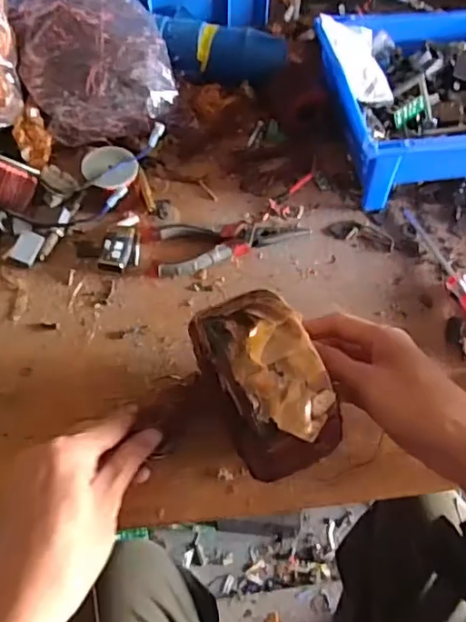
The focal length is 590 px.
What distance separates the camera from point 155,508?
45.6cm

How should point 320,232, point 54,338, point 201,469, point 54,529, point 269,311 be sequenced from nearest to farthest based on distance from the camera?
point 54,529 → point 269,311 → point 201,469 → point 54,338 → point 320,232

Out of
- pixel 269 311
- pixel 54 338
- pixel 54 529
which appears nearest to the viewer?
pixel 54 529

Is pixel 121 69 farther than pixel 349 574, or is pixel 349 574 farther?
pixel 349 574

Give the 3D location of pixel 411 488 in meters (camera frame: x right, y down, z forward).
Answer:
(0.141, 0.140, 0.459)

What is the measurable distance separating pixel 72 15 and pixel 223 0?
188mm

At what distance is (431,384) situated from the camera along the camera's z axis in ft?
1.219

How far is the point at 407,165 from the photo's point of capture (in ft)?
1.852

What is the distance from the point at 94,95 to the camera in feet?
1.961

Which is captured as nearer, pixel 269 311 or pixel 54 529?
pixel 54 529

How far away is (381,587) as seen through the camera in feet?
2.153

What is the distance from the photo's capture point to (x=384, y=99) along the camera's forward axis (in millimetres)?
605

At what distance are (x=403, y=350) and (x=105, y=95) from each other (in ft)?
1.309

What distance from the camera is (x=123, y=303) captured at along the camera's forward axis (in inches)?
21.50

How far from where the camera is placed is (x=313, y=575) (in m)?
1.096

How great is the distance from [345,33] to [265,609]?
0.927m

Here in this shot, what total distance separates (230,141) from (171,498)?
0.381 m

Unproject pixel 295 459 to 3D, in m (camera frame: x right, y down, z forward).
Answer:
(0.044, 0.102, 0.406)

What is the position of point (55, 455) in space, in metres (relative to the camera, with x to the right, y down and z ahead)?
(-0.103, 0.085, 0.358)

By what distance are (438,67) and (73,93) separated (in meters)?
0.387

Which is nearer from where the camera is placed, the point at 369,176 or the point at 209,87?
the point at 369,176

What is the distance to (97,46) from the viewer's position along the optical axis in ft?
1.953

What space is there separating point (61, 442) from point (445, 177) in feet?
1.501
